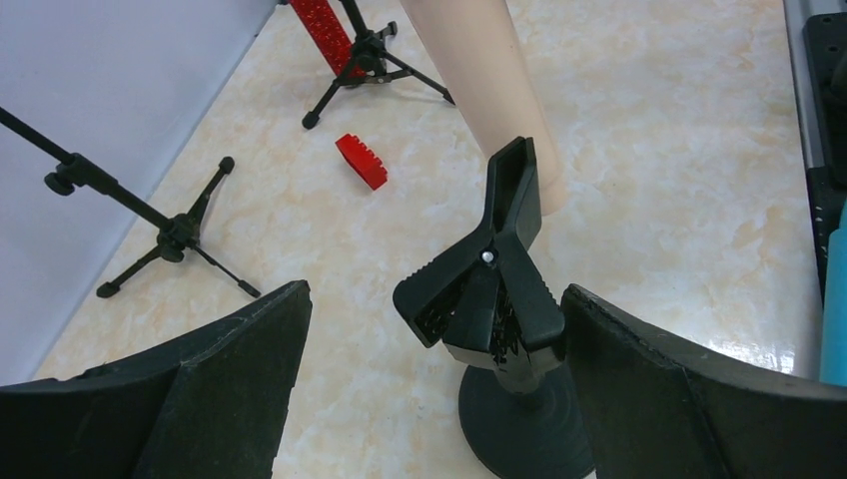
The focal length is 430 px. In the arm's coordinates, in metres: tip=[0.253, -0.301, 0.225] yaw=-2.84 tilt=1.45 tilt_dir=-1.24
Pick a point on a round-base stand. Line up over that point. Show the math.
Round-base stand: at (524, 431)
Where the gripper would land: (430, 295)
Error right in the image ~ 0.004 m
Error up in the image ~ -0.013 m
Image right, in the arm's axes = (cos(yaw), sin(yaw)) = (cos(-2.84), sin(-2.84)) = (-0.955, -0.297)
Image up, in the arm's axes = (-sin(yaw), cos(yaw)) = (0.297, -0.955)
Move = error right * image right + error up * image up = 0.004 * (-0.955, -0.297) + (-0.013) * (0.297, -0.955) = (-0.008, 0.011) m
Goal = tip + move = (0.253, -0.301) + (-0.008, 0.011) = (0.245, -0.290) m
Length of the move = sqrt((-0.008)**2 + 0.011**2) = 0.014 m
Lined up before the move (within 0.02 m)? 0.014 < 0.02, so yes
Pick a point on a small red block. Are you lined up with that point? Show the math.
Small red block: at (366, 164)
Where the gripper would land: (430, 295)
Error right in the image ~ -0.122 m
Error up in the image ~ 0.242 m
Image right, in the arm's axes = (cos(yaw), sin(yaw)) = (cos(-2.84), sin(-2.84)) = (-0.955, -0.297)
Image up, in the arm's axes = (-sin(yaw), cos(yaw)) = (0.297, -0.955)
Move = error right * image right + error up * image up = -0.122 * (-0.955, -0.297) + 0.242 * (0.297, -0.955) = (0.188, -0.195) m
Goal = tip + move = (0.253, -0.301) + (0.188, -0.195) = (0.441, -0.496) m
Length of the move = sqrt(0.188**2 + (-0.195)**2) = 0.271 m
Lined up (within 0.02 m)? 0.271 >= 0.02, so no
